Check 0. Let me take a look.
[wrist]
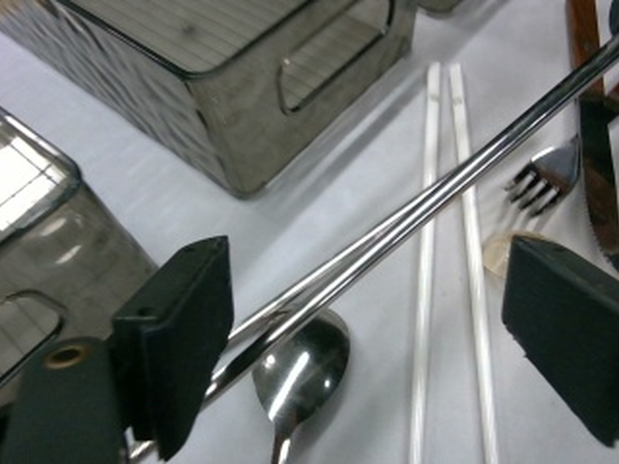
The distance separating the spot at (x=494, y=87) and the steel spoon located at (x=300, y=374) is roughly 19.1cm.
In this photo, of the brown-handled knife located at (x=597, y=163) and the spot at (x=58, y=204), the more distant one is the brown-handled knife located at (x=597, y=163).
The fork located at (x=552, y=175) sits 19.8cm from the camera.
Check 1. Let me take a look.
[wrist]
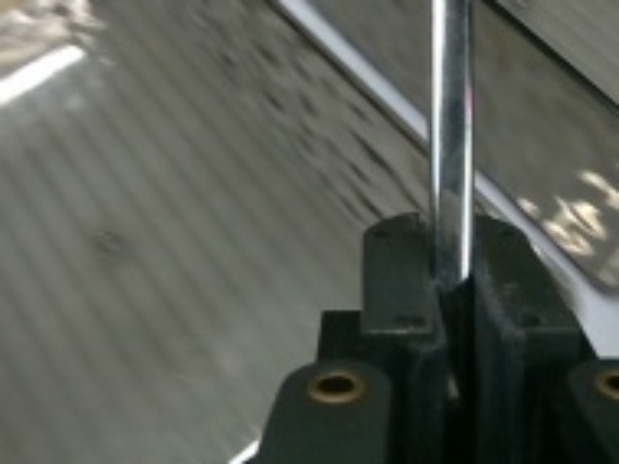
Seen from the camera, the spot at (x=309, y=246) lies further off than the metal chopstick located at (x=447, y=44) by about 16.1cm.
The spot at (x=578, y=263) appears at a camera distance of 24.0cm.
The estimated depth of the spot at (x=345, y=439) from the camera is 6.3cm.
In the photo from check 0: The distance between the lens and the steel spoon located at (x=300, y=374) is 15.4cm.
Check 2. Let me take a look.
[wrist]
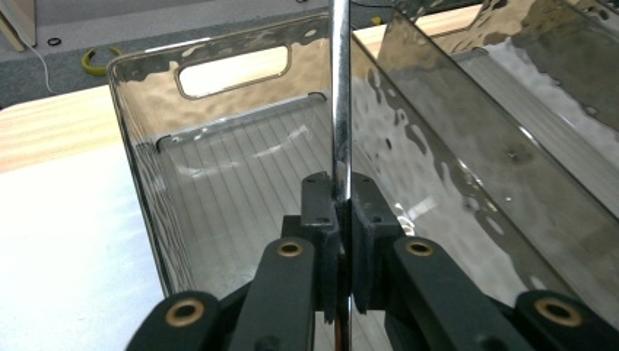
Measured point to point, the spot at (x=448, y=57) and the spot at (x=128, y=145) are 20.2cm apart.
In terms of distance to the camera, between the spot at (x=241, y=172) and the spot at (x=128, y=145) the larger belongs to the spot at (x=241, y=172).
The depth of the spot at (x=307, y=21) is 22.5cm.
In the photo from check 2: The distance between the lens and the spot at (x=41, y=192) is 21.7cm.
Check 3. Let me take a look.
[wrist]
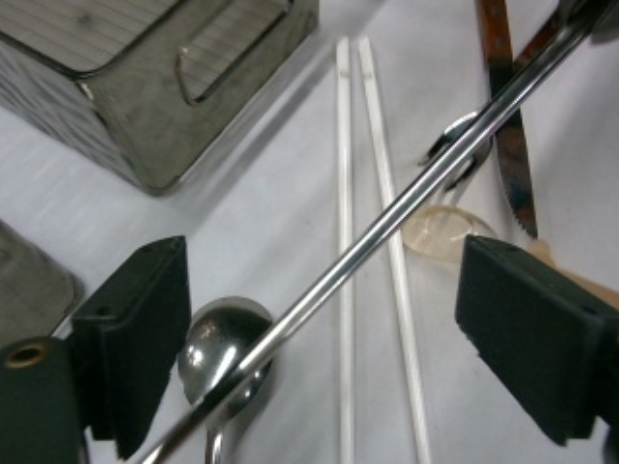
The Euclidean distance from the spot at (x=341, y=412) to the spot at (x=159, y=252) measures 10.4cm.
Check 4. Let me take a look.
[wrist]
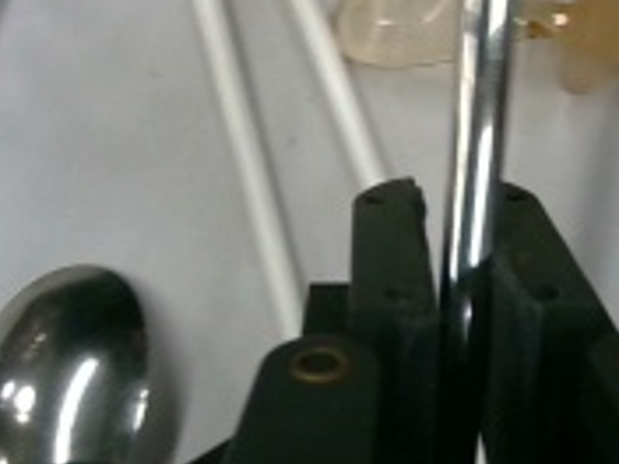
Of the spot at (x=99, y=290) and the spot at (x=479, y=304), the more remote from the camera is the spot at (x=99, y=290).
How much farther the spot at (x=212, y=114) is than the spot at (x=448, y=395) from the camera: 8.2cm.
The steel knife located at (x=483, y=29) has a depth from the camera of 8.2cm.
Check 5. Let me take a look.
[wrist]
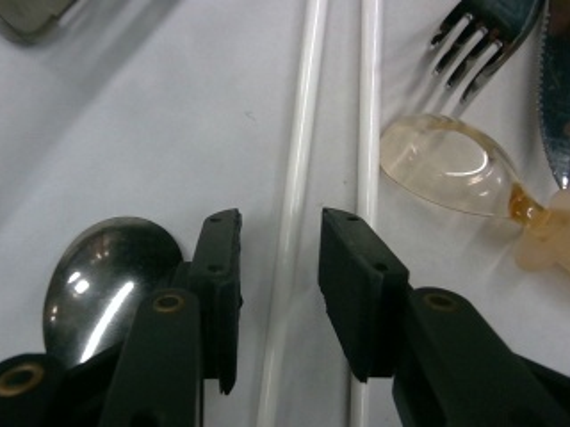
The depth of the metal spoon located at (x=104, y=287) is 10.2cm.
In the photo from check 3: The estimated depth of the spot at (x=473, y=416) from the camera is 15.7cm.
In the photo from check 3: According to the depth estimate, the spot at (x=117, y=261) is 18.4cm from the camera.
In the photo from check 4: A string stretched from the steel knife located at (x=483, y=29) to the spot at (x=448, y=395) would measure 4.1cm.
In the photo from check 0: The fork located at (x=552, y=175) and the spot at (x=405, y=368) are 12.1cm apart.
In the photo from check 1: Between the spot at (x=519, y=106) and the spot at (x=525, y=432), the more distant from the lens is the spot at (x=519, y=106).
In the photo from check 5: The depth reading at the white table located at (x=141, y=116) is 11.7cm.
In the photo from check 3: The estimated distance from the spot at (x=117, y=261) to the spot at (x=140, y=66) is 8.7cm.
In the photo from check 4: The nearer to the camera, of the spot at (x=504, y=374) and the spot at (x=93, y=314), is the spot at (x=504, y=374).
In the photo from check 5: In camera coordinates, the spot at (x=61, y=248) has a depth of 10.9cm.
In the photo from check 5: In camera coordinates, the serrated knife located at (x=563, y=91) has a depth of 12.5cm.
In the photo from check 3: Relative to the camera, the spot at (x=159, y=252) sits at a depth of 8.7cm.
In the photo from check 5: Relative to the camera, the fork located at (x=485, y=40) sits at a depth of 13.1cm.
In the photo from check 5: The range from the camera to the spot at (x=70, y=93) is 11.4cm.
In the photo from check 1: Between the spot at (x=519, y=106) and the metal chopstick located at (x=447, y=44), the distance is 13.9cm.
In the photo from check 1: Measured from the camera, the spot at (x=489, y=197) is 26.0cm away.
